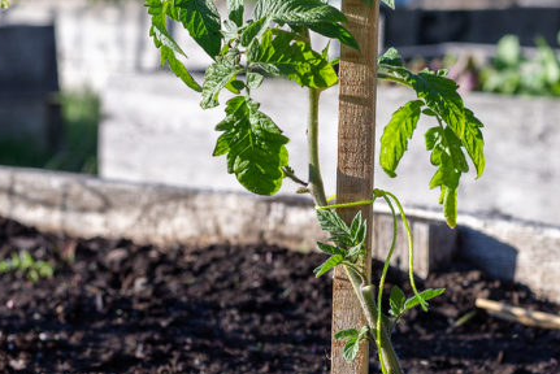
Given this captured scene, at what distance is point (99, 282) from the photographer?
390cm

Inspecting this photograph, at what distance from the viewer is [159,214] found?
431cm

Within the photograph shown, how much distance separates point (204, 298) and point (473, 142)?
181 centimetres

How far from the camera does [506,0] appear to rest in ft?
33.0

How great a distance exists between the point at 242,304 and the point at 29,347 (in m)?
0.60

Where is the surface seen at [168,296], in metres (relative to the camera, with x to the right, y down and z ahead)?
(-0.31, 0.31, 3.70)

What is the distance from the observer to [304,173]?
503 cm

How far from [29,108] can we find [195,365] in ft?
14.7

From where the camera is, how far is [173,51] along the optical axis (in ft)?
7.03

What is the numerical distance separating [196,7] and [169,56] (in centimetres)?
14

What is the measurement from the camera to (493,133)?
188 inches

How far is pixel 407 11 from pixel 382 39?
0.48 metres

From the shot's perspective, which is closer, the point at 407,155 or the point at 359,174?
the point at 359,174

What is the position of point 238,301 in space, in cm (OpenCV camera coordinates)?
(-11, 32, 361)

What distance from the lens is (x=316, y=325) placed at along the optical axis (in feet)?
11.3

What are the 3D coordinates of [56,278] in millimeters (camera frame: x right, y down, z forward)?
(-668, 275, 3984)

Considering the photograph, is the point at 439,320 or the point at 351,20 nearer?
the point at 351,20

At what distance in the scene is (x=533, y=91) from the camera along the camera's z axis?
5.21 meters

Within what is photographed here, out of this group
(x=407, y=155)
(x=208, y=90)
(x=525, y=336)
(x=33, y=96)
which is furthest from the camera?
(x=33, y=96)

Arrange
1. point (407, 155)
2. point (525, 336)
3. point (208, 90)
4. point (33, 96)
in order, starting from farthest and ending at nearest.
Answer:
point (33, 96), point (407, 155), point (525, 336), point (208, 90)

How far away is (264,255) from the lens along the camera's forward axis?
394 cm

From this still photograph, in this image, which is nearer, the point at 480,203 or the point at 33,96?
the point at 480,203

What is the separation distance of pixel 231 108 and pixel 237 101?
0.5 inches
